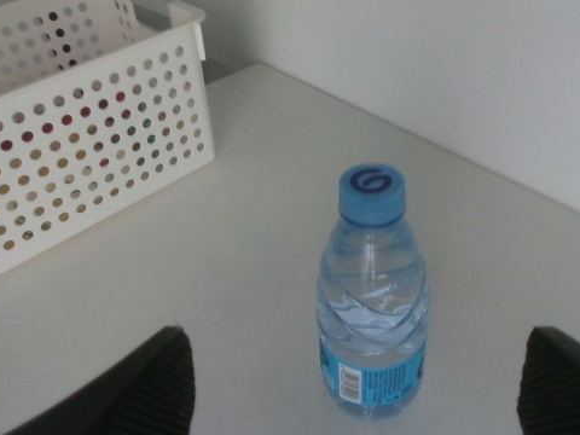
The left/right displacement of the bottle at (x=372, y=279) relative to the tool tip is 1.4 cm to the right.
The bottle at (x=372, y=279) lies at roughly 26.7 cm from the camera.
